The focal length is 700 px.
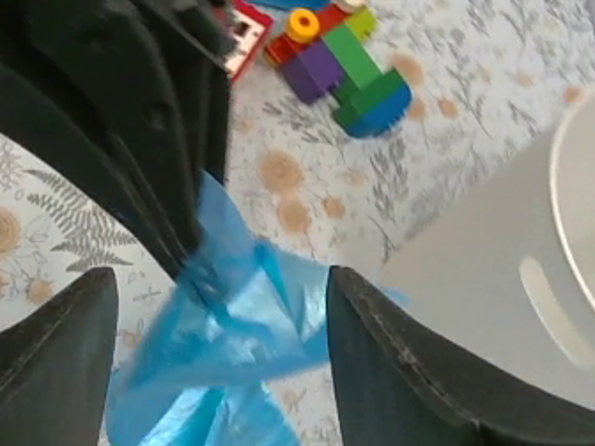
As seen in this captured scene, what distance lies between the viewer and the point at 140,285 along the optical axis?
1.690ft

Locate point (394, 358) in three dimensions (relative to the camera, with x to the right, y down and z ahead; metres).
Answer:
(0.013, 0.018, 0.098)

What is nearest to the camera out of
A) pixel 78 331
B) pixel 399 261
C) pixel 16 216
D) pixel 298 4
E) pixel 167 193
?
pixel 78 331

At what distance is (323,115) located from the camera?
630 millimetres

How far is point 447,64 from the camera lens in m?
0.707

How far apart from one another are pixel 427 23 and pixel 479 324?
1.295ft

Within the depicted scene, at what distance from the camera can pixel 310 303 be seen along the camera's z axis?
0.739 feet

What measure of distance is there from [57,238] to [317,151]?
23.6cm

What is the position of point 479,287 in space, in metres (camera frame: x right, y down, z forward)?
(0.104, 0.037, 0.418)

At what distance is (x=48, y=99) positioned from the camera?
0.166 meters

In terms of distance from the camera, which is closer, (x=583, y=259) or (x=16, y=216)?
(x=16, y=216)

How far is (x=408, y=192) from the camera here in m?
0.633

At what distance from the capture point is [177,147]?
7.37 inches

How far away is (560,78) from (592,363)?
0.468 m

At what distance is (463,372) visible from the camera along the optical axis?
94 mm

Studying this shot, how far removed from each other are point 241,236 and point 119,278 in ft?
1.004

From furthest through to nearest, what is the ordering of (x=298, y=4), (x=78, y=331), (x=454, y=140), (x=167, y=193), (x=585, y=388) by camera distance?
(x=454, y=140), (x=298, y=4), (x=585, y=388), (x=167, y=193), (x=78, y=331)

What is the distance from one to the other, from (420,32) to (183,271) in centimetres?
55.9

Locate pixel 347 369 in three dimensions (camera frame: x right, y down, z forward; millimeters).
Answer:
(9, 27, 129)

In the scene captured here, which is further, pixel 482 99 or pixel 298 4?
pixel 482 99

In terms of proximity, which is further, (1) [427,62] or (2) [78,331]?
(1) [427,62]

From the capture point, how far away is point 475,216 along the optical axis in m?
0.434

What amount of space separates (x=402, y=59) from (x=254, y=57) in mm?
155
